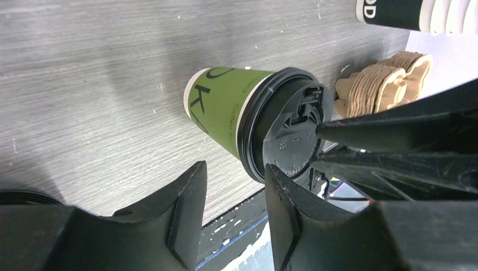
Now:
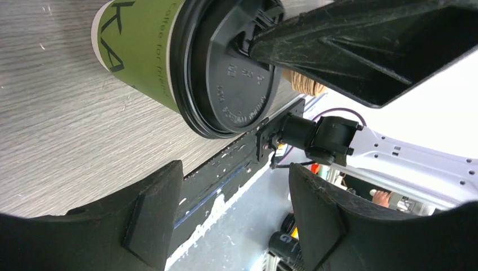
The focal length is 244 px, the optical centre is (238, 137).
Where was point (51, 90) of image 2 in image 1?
[155, 138]
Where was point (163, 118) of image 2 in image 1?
[228, 155]
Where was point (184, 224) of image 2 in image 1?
[237, 243]
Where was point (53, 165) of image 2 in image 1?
[150, 189]
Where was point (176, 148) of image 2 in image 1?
[236, 178]
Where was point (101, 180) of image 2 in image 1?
hidden
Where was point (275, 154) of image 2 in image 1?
[329, 187]
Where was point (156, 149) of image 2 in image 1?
[221, 179]
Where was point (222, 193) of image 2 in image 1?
hidden
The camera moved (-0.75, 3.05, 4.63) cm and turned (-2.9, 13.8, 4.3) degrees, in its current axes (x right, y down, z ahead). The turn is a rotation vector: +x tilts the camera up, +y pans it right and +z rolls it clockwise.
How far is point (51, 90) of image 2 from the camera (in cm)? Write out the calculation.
In image 1: (155, 138)
Lens distortion: small
Corrected for the turn = (155, 138) rotated by (2.9, -13.8, -4.3) degrees = (82, 134)
Parallax in y = 134 - 90 = 44 px
Pixels from centre = 134 - 137 = -3 px
Depth = (focal length * move down - pixels from centre * move ahead) / parallax = (244 * 3.05 - (-3) * 4.63) / 44 = (744.2 - (-13.89)) / 44 = 758.09 / 44 = 17.2 cm
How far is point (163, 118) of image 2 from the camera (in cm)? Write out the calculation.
In image 1: (228, 155)
Lens distortion: small
Corrected for the turn = (228, 155) rotated by (2.9, -13.8, -4.3) degrees = (168, 146)
Parallax in y = 146 - 118 = 28 px
Pixels from centre = 146 - 137 = 9 px
Depth = (focal length * move down - pixels from centre * move ahead) / parallax = (244 * 3.05 - 9 * 4.63) / 28 = (744.2 - 41.67) / 28 = 702.53 / 28 = 25.1 cm
